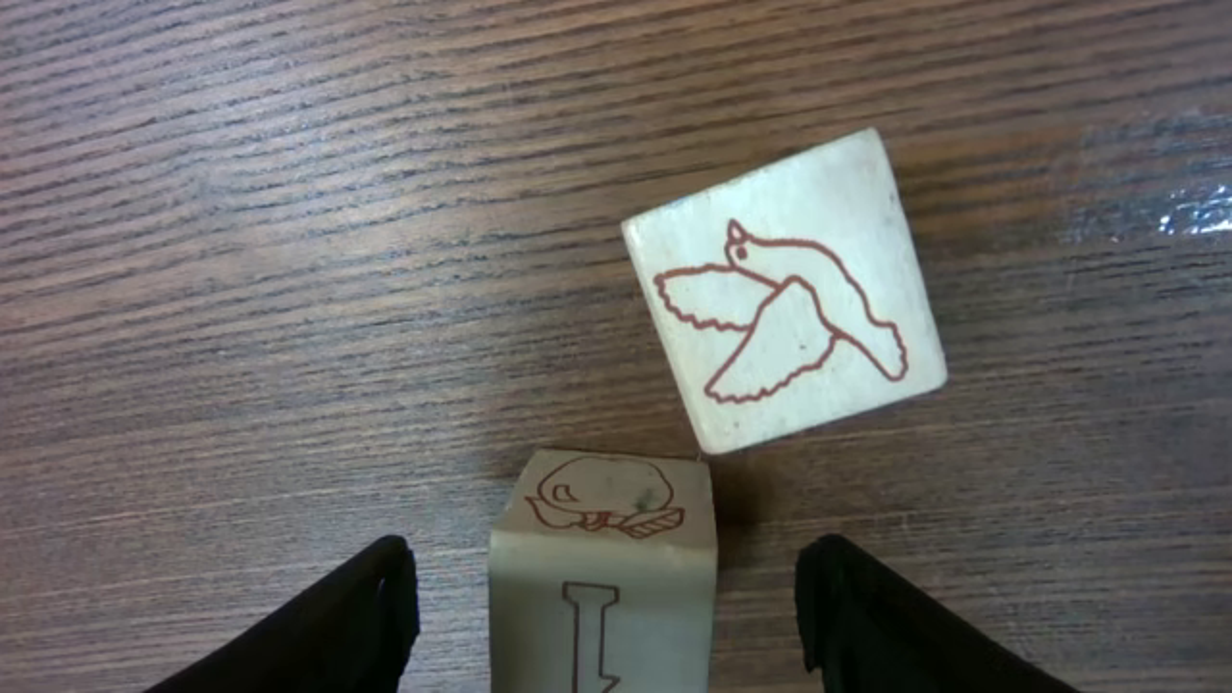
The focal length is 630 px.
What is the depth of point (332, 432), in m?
0.115
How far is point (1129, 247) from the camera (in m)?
0.092
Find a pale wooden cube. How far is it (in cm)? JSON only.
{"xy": [605, 547], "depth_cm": 8.1}
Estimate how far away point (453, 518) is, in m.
0.116
